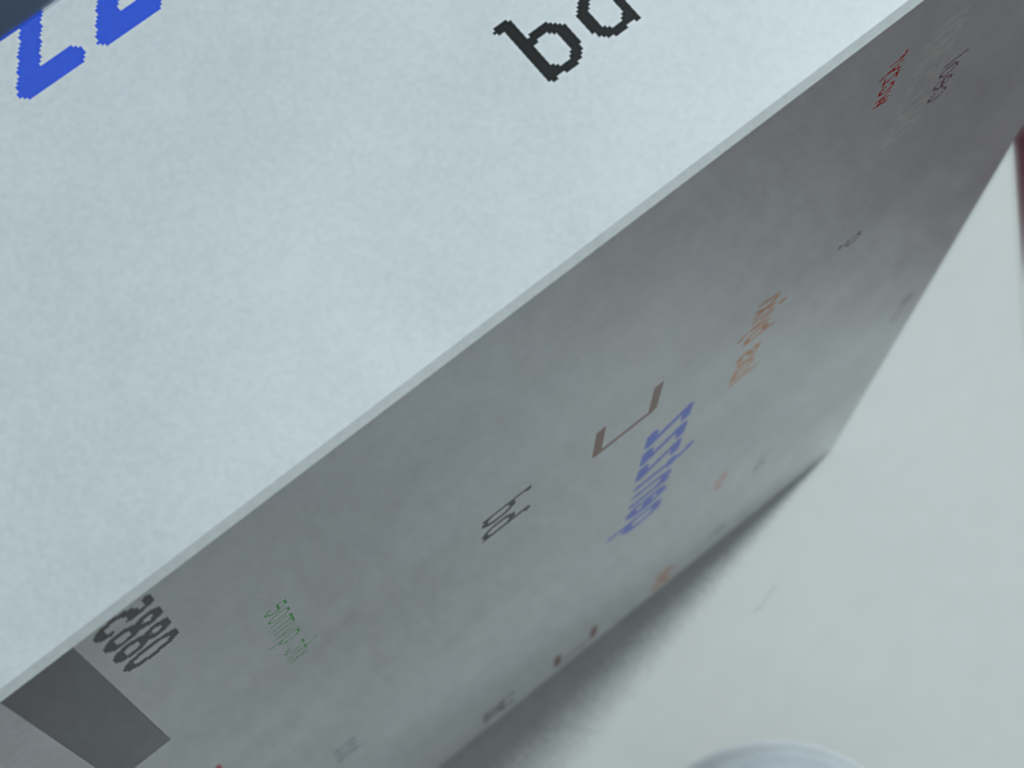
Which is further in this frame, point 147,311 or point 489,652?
point 489,652

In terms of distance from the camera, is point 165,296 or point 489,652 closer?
point 165,296

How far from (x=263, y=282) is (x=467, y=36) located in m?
0.034

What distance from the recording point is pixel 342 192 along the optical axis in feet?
0.680

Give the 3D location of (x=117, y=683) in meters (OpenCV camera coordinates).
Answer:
(-0.041, 0.031, 0.216)

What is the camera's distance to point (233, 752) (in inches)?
11.35

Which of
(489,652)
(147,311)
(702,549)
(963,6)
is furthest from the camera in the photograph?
(702,549)

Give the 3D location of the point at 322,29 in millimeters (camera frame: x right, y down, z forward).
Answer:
(-19, -36, 213)

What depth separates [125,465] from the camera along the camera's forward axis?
0.198m

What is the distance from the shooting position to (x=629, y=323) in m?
0.242

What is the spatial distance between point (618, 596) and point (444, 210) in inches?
9.51

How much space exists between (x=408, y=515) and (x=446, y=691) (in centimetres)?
14.1

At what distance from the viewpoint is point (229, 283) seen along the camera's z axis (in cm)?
20.4

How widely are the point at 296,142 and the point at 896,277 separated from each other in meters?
0.164

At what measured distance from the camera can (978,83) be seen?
0.267 meters

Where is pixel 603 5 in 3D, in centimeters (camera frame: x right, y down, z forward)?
(0.9, -3.9, 21.4)

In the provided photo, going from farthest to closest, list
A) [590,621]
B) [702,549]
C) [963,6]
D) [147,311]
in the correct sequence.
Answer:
[702,549]
[590,621]
[963,6]
[147,311]

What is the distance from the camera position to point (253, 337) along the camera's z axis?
202 mm

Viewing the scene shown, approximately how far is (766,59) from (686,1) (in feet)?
0.034

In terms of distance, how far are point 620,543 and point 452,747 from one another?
9.6 centimetres

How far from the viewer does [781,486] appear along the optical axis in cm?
47.9

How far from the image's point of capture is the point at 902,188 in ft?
0.949
